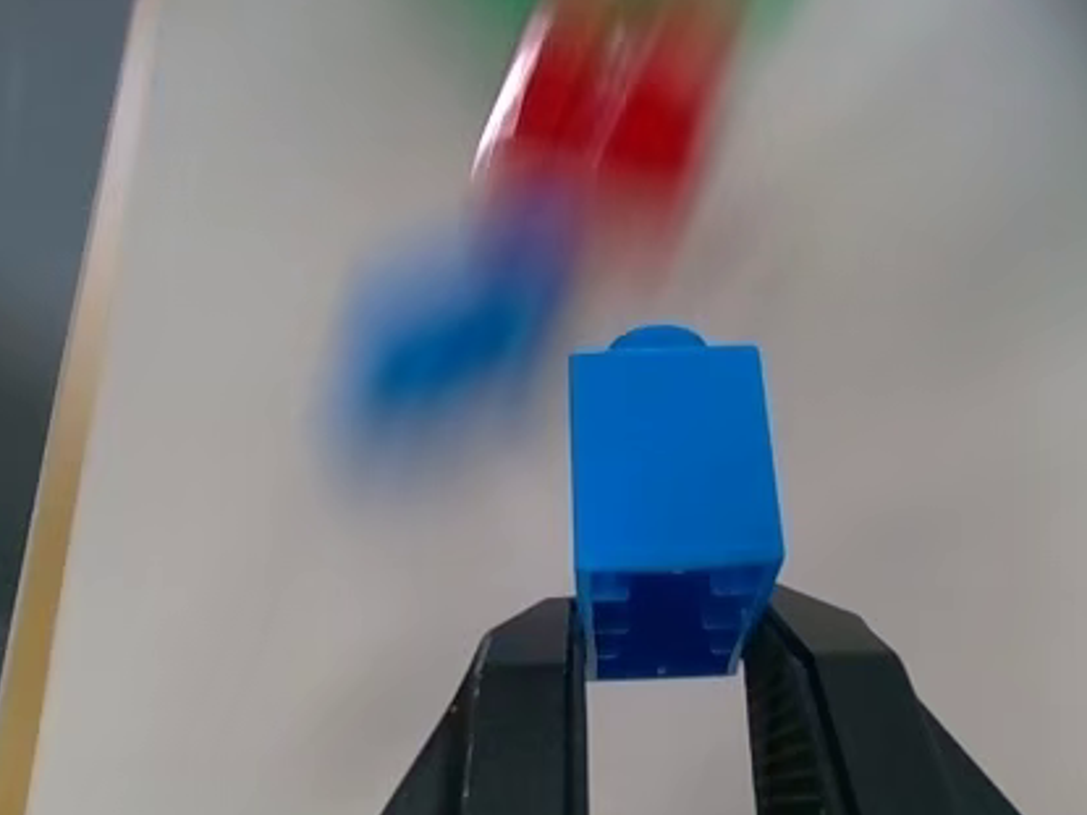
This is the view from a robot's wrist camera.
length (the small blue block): 3.4 centimetres.
